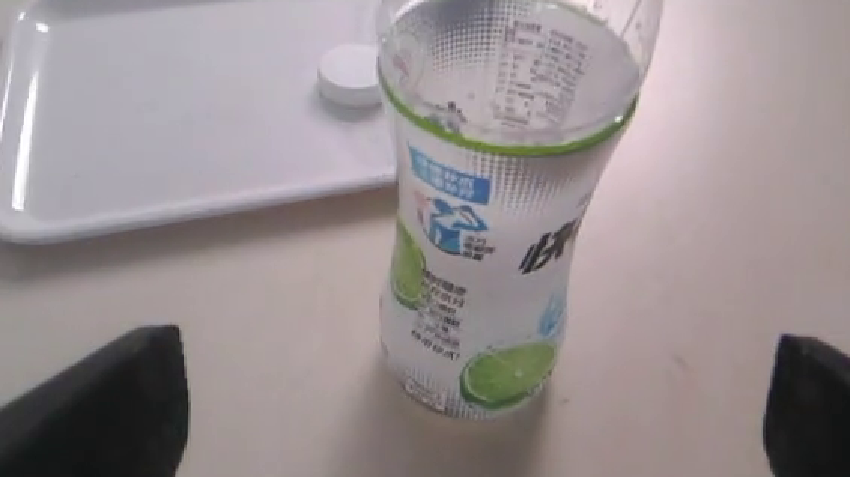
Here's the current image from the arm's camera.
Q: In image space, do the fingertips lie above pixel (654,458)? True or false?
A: True.
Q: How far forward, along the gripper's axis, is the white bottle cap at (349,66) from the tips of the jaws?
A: About 11.9 inches.
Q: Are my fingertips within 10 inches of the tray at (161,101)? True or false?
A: False.
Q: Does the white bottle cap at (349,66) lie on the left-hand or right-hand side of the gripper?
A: Left.
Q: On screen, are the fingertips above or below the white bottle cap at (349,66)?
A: Below.
